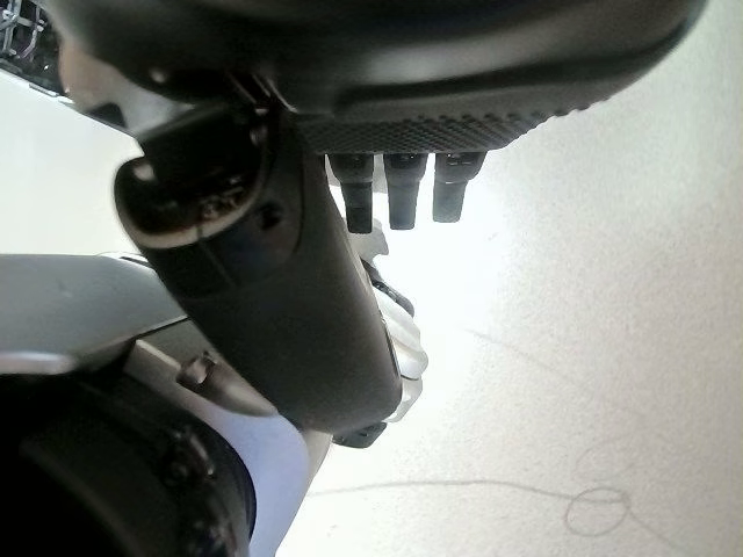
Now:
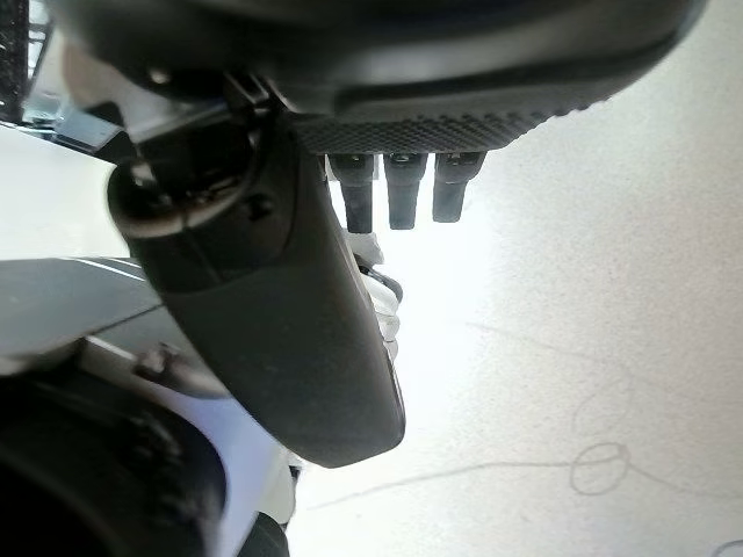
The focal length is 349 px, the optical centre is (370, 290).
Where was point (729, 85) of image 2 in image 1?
out of view
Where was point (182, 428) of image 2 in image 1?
on the gripper
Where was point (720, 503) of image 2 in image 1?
out of view
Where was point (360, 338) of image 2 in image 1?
on the gripper
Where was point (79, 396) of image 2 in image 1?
on the gripper
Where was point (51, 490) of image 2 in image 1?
on the gripper
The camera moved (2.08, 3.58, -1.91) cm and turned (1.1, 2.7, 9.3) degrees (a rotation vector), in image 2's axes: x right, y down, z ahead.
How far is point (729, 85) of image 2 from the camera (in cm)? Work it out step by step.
Same point in image 1: out of view, so can't triangulate
Depth ≈ 59.6 cm
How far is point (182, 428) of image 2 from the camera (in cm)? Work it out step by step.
Same point in image 1: it moves with the camera, so can't triangulate
Depth ≈ 9.4 cm
